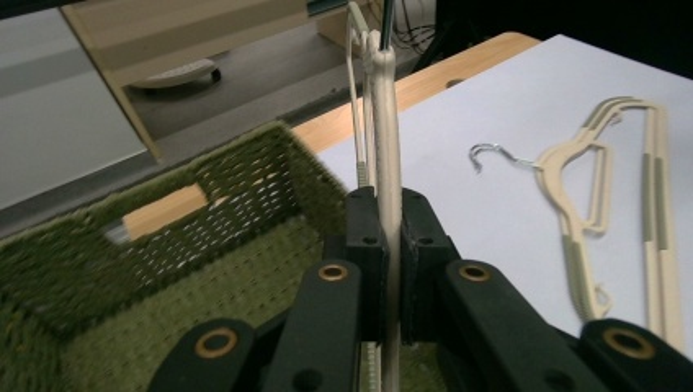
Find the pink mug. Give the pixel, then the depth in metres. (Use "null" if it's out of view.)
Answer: null
Tell me how far into the scene the green basket seen at (x=165, y=270) sits, measured from the camera. Report lengths in metres. (Use "null" if it's out of view.)
Answer: Roughly 0.348 m
